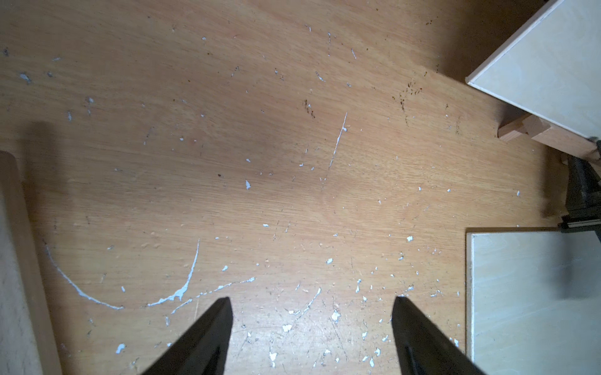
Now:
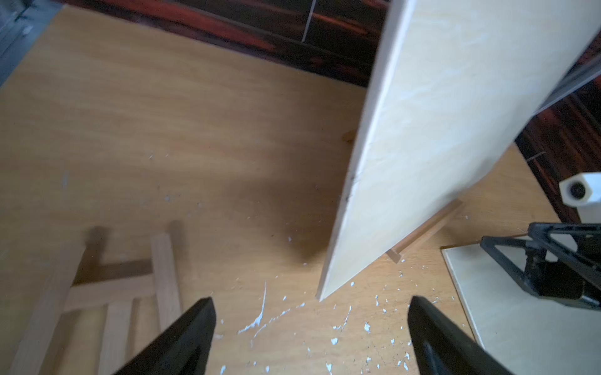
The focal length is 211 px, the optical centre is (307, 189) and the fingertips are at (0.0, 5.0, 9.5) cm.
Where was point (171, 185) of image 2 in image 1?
[33, 53]
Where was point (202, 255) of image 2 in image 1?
[93, 189]
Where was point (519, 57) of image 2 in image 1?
out of view
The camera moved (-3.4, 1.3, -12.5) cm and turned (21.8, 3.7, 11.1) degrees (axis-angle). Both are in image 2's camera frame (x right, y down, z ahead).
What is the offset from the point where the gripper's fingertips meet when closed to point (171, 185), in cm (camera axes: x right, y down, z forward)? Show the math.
Match in image 1: (33, 53)
Lens distortion: small
Corrected for the turn = (33, 53) rotated by (-21.8, -3.7, -11.1) degrees = (15, 192)
Shift in x = 15 - 171 = -156 px
Pixels from centre = 15 - 307 = -292 px
Depth = (focal length × move right - pixels from centre × move ahead) / shift = (211 × (-3.4) - (-292) × (-12.5)) / (-156) = (-717.4 - 3650) / (-156) = -4367.4 / (-156) = 28.0 cm
Right of the camera ≈ -18.2 cm
Down from the camera ≈ -0.6 cm
From the fingertips = (right, down, depth) - fingertips = (-18.2, -0.6, 28.0) - (0.0, 5.0, 9.5) = (-18.2, -5.6, 18.5) cm
If I closed now, would that point be between the fingertips? no
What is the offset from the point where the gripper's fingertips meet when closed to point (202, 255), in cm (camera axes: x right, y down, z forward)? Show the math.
Match in image 1: (93, 189)
Lens distortion: small
Corrected for the turn = (93, 189) rotated by (-21.8, -3.7, -11.1) degrees = (47, 330)
Shift in x = 47 - 202 = -155 px
Pixels from centre = 47 - 307 = -260 px
Depth = (focal length × move right - pixels from centre × move ahead) / shift = (211 × (-3.4) - (-260) × (-12.5)) / (-155) = (-717.4 - 3250) / (-155) = -3967.4 / (-155) = 25.6 cm
Right of the camera ≈ -12.8 cm
Down from the camera ≈ 7.5 cm
From the fingertips = (right, down, depth) - fingertips = (-12.8, 7.5, 25.6) - (0.0, 5.0, 9.5) = (-12.8, 2.5, 16.1) cm
If I closed now, would that point be between the fingertips? no
